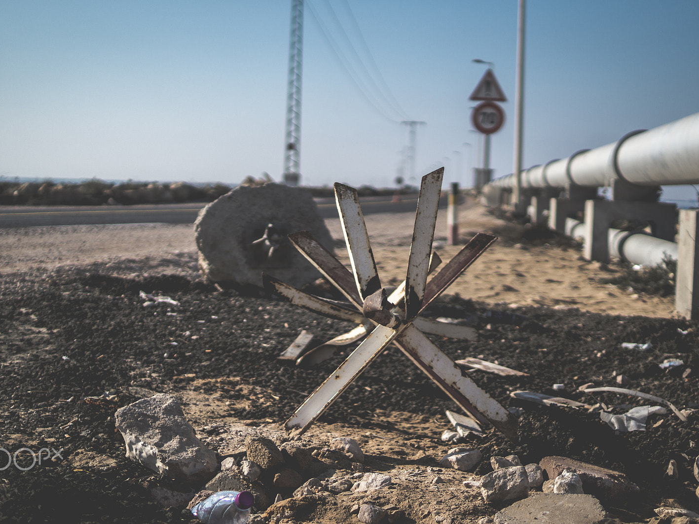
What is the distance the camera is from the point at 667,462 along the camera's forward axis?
8.23 feet

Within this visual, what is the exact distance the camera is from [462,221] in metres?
14.5

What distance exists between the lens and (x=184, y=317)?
4.69 meters

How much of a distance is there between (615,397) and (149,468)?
2.68m

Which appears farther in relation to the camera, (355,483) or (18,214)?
(18,214)

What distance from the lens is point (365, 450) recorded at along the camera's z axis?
8.78 feet

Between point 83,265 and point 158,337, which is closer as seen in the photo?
point 158,337

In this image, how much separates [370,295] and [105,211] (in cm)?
1315

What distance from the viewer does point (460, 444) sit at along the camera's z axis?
2815 millimetres

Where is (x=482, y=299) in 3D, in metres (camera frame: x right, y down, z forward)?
(1.45, 0.41, 5.94)

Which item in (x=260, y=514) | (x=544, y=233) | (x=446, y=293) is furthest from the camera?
(x=544, y=233)

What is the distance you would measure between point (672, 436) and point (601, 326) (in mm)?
2335

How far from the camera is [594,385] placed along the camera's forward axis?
3.57m

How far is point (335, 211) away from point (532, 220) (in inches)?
227

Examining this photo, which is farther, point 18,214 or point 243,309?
point 18,214

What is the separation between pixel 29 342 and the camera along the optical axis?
12.2 ft

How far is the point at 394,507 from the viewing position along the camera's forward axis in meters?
2.08

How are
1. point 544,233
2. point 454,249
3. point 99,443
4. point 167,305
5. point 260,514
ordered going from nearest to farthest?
point 260,514
point 99,443
point 167,305
point 454,249
point 544,233

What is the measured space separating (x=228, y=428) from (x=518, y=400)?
169 centimetres

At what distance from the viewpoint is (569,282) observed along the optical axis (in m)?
6.99

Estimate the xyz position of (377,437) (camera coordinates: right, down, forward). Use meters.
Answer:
(0.15, 0.93, 2.87)

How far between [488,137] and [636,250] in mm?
9934

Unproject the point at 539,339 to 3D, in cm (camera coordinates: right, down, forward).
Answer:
(156, 64, 450)
